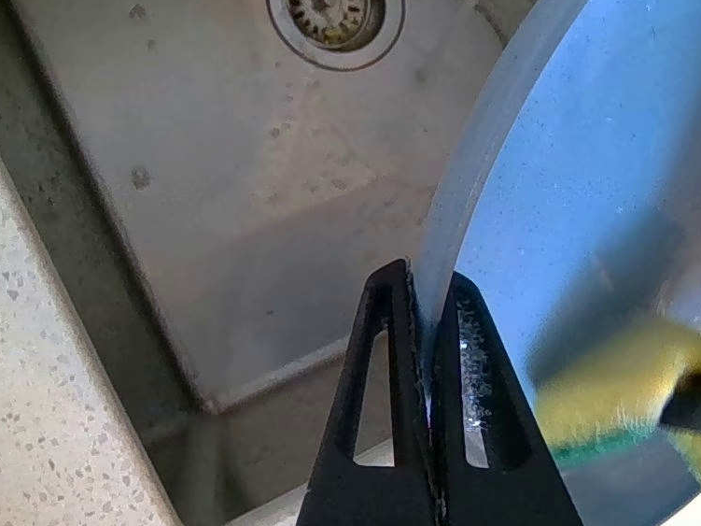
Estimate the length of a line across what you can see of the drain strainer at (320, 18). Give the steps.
True size ≈ 11.5 cm
Endpoints: (271, 18), (401, 18)
Size in pixels = 401 - 271 = 130 px
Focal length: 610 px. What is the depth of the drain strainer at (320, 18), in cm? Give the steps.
Depth = focal length * true size / size in pixels = 610 * 11.5 / 130 = 54.0 cm
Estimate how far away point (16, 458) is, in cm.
25.2
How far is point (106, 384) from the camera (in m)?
0.266
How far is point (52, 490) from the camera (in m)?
0.258
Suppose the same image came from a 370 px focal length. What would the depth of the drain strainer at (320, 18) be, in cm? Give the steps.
Depth = focal length * true size / size in pixels = 370 * 11.5 / 130 = 32.7 cm
